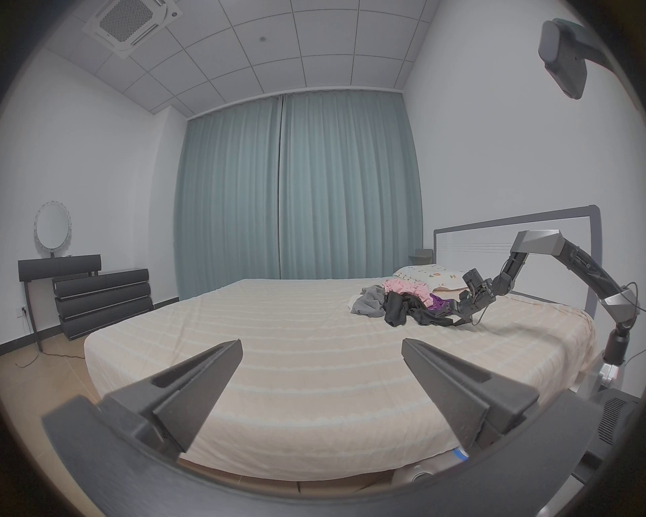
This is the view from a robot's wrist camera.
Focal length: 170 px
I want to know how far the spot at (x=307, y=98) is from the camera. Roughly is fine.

The camera is 185cm from the spot at (x=307, y=98).

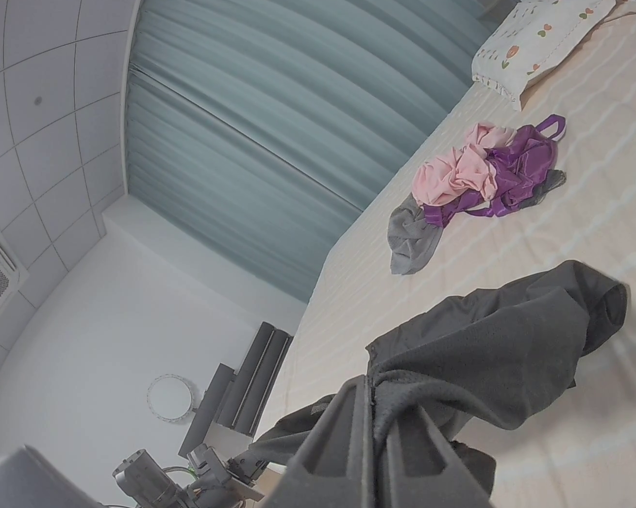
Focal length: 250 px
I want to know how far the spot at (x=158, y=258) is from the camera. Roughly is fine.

The camera is 276cm from the spot at (x=158, y=258).

